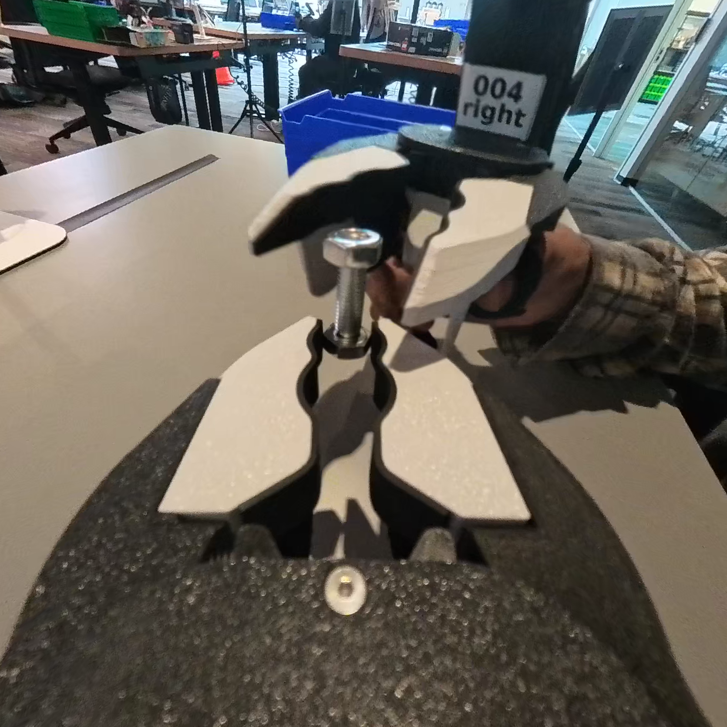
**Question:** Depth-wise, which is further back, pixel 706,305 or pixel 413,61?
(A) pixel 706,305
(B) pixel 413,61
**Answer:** (B)

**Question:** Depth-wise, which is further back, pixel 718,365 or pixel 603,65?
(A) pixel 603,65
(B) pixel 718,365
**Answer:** (A)

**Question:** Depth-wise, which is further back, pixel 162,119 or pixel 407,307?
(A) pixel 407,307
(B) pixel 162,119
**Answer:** (B)

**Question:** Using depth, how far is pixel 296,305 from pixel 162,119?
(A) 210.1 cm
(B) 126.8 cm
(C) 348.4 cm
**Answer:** (C)

